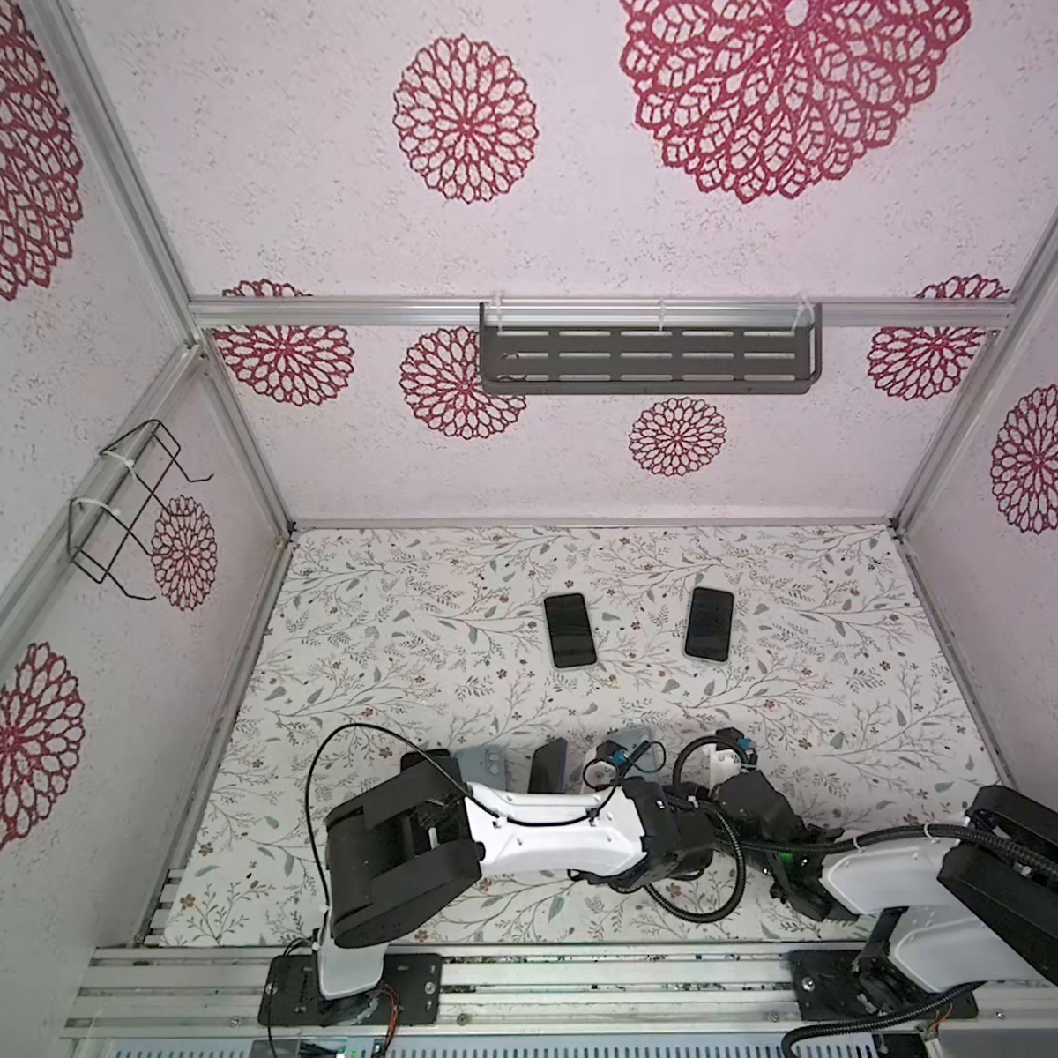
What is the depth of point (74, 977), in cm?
75.6
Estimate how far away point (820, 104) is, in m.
0.766
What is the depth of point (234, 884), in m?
0.834
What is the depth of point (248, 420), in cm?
108.6
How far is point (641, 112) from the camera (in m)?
0.770
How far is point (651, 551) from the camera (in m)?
1.202
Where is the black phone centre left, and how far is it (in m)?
(570, 637), 1.069 m
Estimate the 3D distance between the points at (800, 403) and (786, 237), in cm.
28.2
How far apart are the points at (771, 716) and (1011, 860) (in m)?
0.480
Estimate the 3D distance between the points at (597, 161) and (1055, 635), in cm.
88.4
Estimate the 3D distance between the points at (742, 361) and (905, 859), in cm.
68.7
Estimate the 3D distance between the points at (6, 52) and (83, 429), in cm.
36.6
